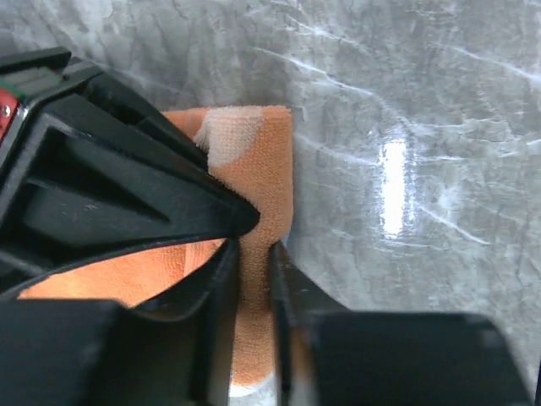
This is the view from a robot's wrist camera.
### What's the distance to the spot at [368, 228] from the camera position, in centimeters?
It's about 15.9 cm away.

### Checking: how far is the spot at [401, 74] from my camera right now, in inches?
The depth is 5.5 in.

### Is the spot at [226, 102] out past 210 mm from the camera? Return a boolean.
False

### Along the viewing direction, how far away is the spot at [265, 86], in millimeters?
Roughly 147 mm.

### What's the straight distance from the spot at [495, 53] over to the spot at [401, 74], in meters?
Straight line: 0.037 m.

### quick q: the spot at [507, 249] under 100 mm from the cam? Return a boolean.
False

